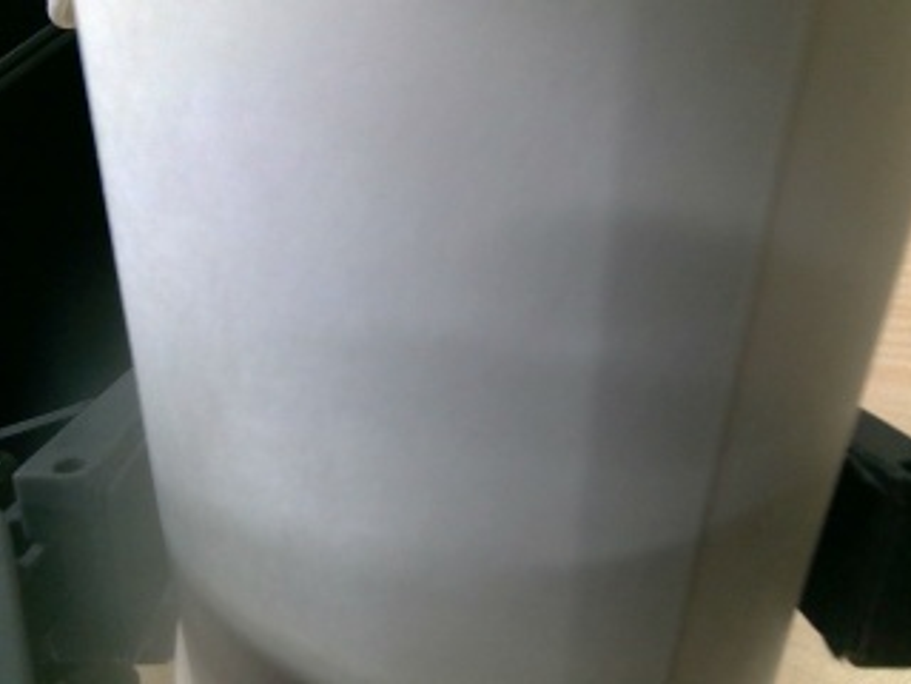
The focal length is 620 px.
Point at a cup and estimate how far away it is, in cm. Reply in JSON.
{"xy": [465, 329], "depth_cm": 4.6}
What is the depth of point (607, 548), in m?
0.05
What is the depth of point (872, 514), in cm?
6.6
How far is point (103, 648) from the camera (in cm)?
6.9
